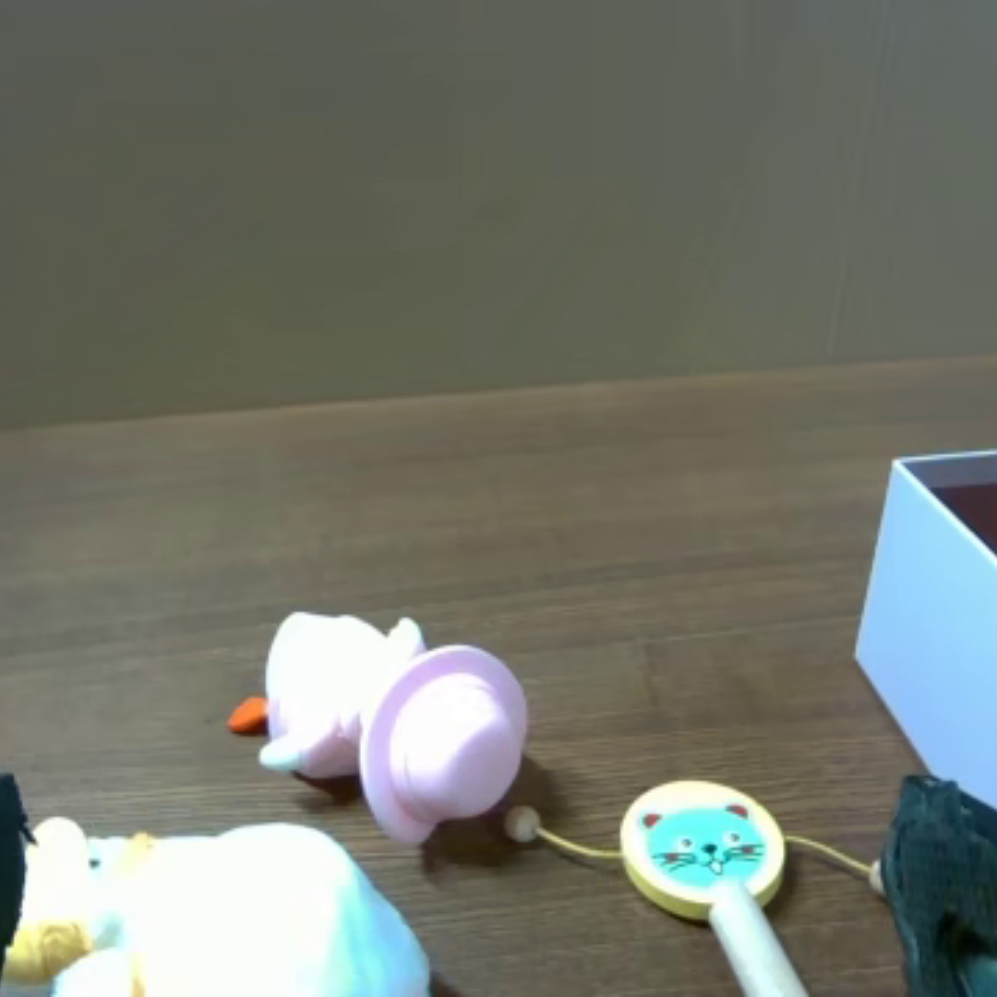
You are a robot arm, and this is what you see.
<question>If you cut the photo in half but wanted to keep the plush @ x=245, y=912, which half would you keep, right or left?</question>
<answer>left</answer>
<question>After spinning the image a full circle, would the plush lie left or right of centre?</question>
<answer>left</answer>
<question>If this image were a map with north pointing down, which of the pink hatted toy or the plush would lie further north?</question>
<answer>the plush</answer>
